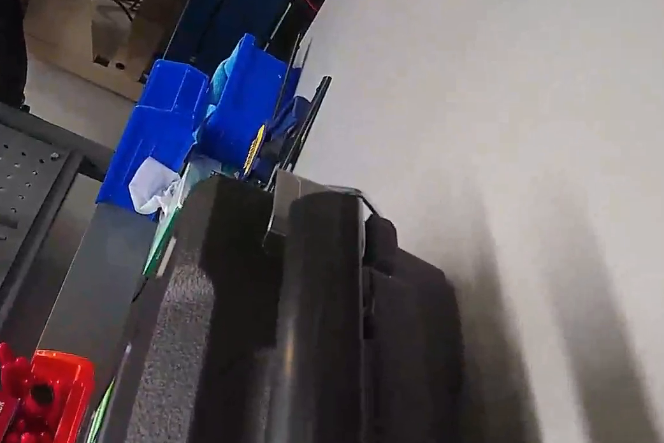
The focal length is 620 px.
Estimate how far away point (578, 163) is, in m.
0.214
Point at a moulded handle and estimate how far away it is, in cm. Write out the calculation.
Pixel: (311, 345)
Edges: (267, 407), (363, 407)
Span in pixels = 363 - 267 = 96 px
Actual span: about 2.0 cm
Depth = focal length * actual span / span in pixels = 620 * 2.0 / 96 = 12.9 cm
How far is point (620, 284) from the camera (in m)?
0.177
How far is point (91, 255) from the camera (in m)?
0.743
